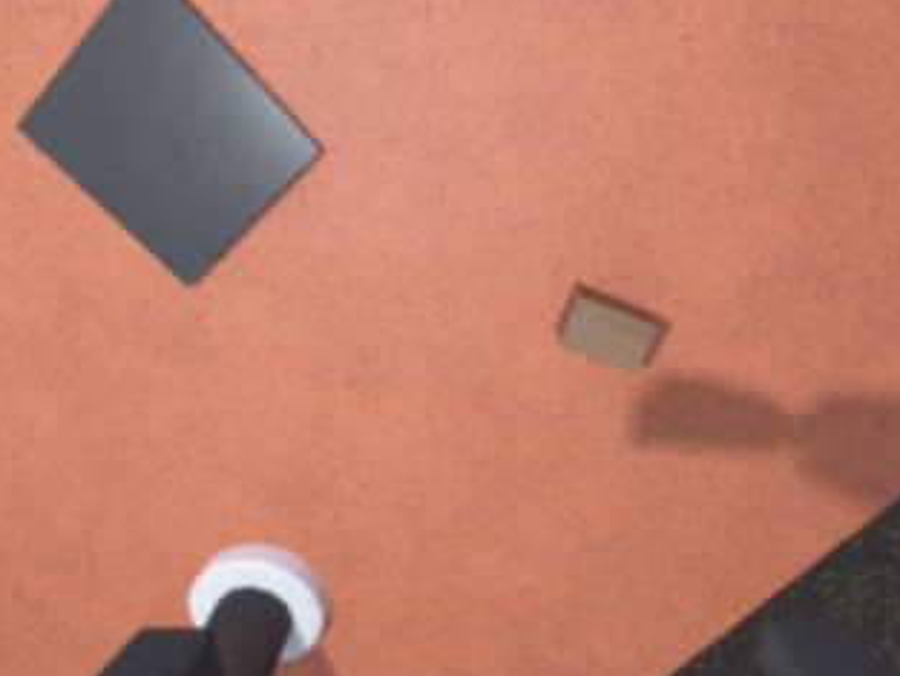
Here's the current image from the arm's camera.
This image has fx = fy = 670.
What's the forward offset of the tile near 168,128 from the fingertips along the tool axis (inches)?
Approx. 11.5in.
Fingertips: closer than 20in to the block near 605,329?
Yes.
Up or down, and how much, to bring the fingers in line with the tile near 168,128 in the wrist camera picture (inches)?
Up: 2.5in.
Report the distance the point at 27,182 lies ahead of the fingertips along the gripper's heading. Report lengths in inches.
Approx. 12.0in.
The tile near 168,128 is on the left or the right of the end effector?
Left.
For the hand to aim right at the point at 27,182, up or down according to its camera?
Up.
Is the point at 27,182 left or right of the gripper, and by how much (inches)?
Left: 9.5in.
